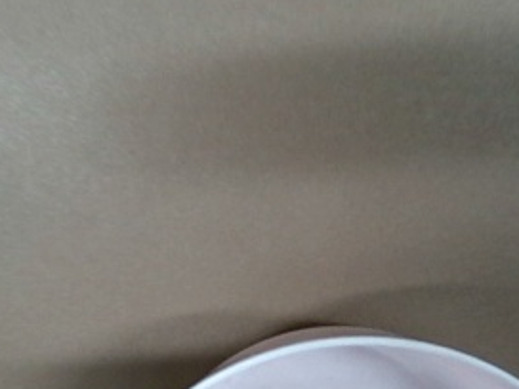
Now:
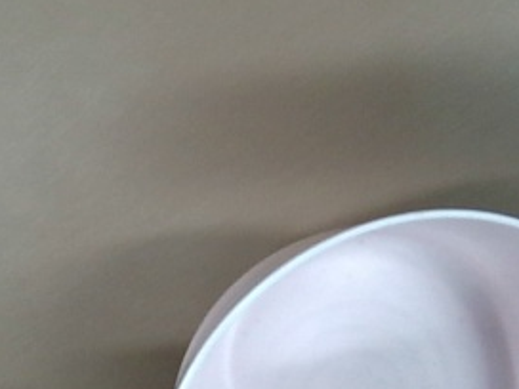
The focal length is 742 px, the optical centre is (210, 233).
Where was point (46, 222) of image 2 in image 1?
[115, 152]
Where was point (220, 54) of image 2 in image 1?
out of view
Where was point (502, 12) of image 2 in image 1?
out of view
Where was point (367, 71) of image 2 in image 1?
out of view
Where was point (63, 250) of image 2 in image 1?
[134, 186]
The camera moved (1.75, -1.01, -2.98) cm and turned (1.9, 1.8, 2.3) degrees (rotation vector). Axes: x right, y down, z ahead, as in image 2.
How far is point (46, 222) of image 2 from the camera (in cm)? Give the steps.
In image 1: (115, 152)
Lens distortion: small
Corrected for the turn = (115, 152) rotated by (-1.9, -1.8, -2.3) degrees = (89, 181)
Shift in x = 89 - 46 = 43 px
Pixels from centre = 89 - 210 = -121 px
Depth = (focal length * move right - pixels from centre * move ahead) / shift = (742 * 1.75 - (-121) * (-2.98)) / 43 = (1298.5 - 360.58) / 43 = 937.92 / 43 = 21.8 cm
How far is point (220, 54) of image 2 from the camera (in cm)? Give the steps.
In image 1: out of view, so can't triangulate
Depth ≈ 21.4 cm
